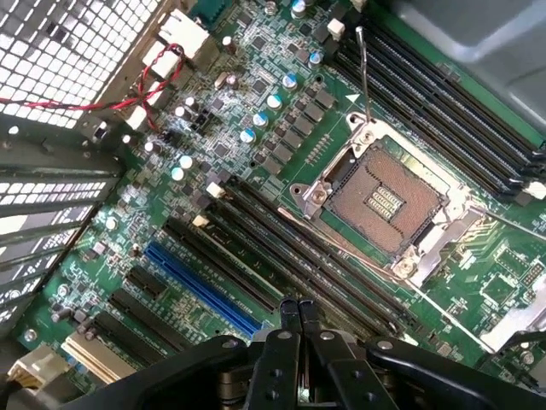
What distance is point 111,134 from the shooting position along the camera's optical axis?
206mm

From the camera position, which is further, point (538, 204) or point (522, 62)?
point (538, 204)

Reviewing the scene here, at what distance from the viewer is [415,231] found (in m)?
0.208

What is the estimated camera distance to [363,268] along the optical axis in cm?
21.4

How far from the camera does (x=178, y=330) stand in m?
0.226

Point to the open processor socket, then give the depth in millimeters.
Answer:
(384, 198), 209 millimeters

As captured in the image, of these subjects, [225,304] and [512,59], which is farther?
[225,304]

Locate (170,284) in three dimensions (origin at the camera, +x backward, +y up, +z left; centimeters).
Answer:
(-22.4, -5.1, 6.8)

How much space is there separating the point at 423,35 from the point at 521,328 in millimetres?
167

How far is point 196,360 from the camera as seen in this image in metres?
0.091

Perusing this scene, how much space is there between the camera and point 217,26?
207 millimetres

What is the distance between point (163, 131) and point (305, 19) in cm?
11.0

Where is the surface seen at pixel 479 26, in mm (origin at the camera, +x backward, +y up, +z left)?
(-167, 92, -104)

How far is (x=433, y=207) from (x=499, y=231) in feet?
0.146

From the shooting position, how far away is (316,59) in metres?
0.197

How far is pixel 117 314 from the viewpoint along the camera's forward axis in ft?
0.745

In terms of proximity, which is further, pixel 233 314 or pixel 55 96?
pixel 233 314
